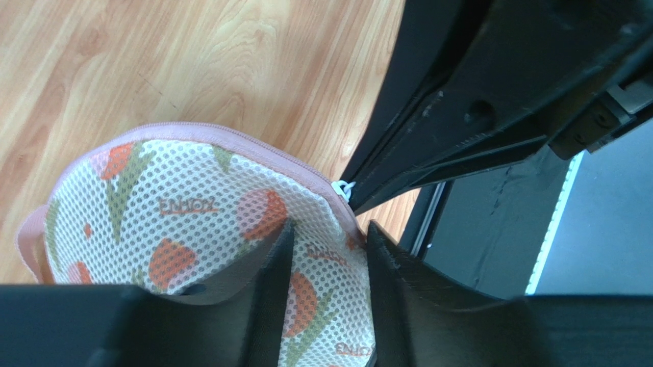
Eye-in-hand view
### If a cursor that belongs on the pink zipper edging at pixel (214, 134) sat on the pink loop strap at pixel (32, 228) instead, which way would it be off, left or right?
left

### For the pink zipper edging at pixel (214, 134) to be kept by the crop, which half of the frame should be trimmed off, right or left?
right

